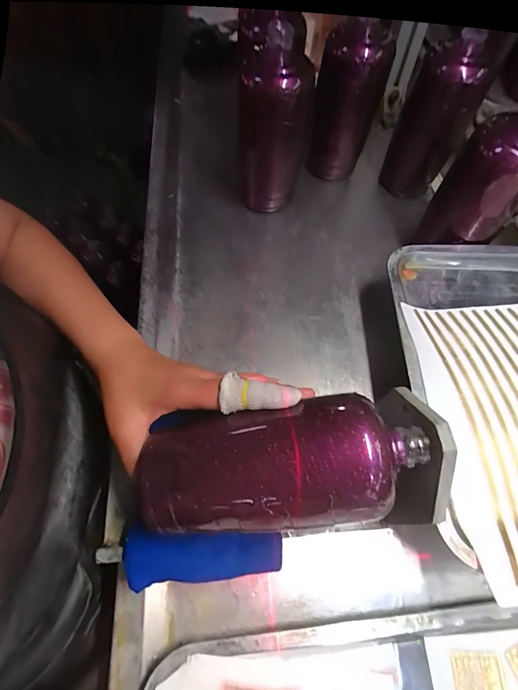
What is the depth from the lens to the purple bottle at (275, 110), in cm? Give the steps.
Edges: (275, 10), (278, 211)
Actual size across the view ≈ 24.4 cm
Size in the image = √((278 - 275)² + (211 - 10)²) = 201 px
Focal length ≈ 350 px
Distance = focal length · actual size / size in the image = 350 · 24.4 / 201 = 42.5 cm
